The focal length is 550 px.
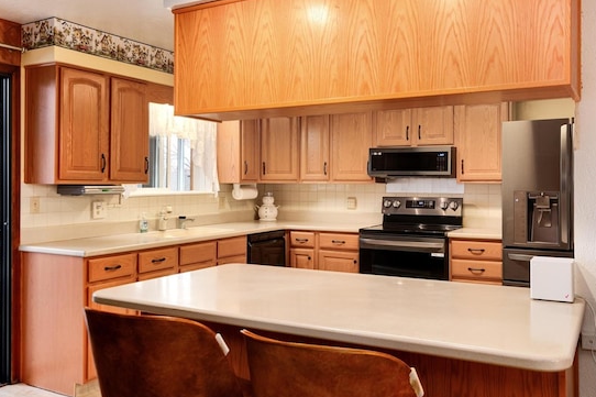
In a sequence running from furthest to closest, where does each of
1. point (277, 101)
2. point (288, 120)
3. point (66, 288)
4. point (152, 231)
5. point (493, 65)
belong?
1. point (288, 120)
2. point (152, 231)
3. point (66, 288)
4. point (277, 101)
5. point (493, 65)

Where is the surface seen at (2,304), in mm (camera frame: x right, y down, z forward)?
(-1967, 703, 3628)

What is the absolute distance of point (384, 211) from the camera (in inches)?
201

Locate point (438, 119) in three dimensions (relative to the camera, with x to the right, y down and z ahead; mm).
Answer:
(1165, -659, 4637)

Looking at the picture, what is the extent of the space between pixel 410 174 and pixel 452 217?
1.80ft

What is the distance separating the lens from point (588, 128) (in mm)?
2141

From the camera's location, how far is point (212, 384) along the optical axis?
1562mm

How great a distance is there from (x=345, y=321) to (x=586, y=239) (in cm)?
111

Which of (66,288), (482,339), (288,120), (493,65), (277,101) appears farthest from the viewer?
(288,120)

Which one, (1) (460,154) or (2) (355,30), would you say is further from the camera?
(1) (460,154)

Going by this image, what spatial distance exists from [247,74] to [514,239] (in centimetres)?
247

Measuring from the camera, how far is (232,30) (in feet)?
7.44

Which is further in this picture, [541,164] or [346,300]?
[541,164]

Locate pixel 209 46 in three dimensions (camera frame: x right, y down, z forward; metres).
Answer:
(-0.38, -0.64, 2.32)

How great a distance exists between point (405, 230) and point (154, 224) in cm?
207

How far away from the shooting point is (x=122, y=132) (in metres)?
3.95

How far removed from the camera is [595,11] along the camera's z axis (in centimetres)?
210

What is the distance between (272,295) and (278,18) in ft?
3.54

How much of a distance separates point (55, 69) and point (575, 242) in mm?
3109

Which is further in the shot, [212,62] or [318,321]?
[212,62]

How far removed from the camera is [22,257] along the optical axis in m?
3.59

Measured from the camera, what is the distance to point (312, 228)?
16.2 ft

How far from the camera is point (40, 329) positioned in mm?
3555
